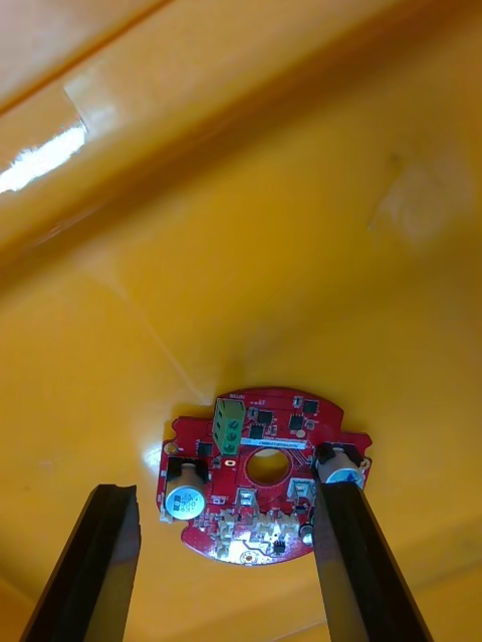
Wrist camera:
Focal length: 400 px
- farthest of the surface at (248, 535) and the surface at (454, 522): The surface at (454, 522)
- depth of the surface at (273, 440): 165 millimetres
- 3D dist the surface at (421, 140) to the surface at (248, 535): 171 millimetres
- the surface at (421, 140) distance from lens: 125 millimetres
